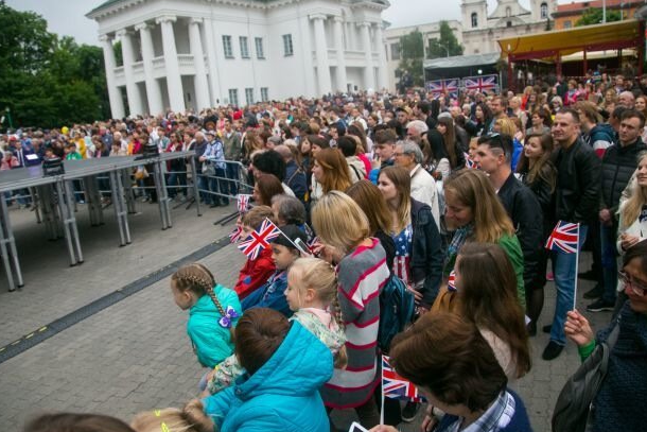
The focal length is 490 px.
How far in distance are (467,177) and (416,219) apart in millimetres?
780

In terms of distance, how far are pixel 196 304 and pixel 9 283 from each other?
7082mm

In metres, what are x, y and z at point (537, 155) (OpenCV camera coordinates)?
(2.35, -0.67, 5.45)

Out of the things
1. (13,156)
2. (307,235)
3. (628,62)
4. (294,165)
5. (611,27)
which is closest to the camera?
(307,235)

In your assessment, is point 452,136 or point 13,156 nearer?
point 452,136

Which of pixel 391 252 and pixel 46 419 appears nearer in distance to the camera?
pixel 46 419

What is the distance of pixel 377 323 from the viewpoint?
3282mm

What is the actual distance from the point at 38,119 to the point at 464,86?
41.7 m

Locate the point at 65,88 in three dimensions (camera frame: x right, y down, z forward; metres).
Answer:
(-28.31, -13.95, 53.41)

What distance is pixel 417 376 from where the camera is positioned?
71.8 inches

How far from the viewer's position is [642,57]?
90.1ft

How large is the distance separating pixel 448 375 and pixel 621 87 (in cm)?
1797

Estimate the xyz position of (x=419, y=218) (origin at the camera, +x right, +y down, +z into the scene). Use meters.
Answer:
(0.84, 0.02, 4.30)

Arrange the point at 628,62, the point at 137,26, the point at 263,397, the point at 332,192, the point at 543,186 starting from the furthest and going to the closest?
the point at 137,26 > the point at 628,62 > the point at 543,186 > the point at 332,192 > the point at 263,397

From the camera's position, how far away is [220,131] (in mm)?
19614

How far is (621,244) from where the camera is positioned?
13.4 feet

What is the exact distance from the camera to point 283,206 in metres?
4.24

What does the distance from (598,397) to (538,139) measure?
12.8ft

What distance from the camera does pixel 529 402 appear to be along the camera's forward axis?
13.7 ft

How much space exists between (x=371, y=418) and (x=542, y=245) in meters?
2.33

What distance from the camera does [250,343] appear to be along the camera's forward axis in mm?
2148

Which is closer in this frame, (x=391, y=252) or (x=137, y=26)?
(x=391, y=252)

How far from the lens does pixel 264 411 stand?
200cm
